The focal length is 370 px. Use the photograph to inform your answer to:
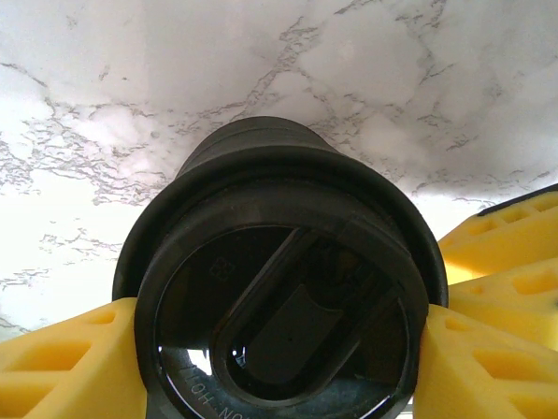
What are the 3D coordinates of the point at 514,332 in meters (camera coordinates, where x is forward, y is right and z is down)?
(0.088, 0.057, 0.030)

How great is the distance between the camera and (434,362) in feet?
0.245

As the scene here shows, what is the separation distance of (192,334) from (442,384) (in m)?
0.054

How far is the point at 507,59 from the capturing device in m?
0.179

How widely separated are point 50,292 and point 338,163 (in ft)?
0.639

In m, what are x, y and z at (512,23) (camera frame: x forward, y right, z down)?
(0.173, 0.111, -0.088)

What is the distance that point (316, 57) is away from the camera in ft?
0.565

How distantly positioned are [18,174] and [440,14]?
218mm

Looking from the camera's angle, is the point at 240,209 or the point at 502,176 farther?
the point at 502,176

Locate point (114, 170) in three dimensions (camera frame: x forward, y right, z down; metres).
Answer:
(0.184, -0.083, -0.020)

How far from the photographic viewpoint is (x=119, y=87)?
17.0cm

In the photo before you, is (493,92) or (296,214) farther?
(493,92)

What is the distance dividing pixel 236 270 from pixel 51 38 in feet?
0.493

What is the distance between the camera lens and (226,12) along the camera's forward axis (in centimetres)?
16.2

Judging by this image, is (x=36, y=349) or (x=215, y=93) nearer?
(x=36, y=349)

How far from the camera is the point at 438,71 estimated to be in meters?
0.179

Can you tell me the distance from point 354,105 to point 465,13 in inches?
2.55

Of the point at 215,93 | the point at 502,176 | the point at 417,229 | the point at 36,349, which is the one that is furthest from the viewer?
the point at 502,176

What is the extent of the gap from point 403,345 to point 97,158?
16.3 cm

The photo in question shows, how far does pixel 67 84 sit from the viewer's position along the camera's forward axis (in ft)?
0.549

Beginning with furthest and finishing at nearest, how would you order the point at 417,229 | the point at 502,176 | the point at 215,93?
the point at 502,176 > the point at 215,93 > the point at 417,229

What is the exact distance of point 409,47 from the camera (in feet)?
0.570

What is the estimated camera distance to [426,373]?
7.9 centimetres
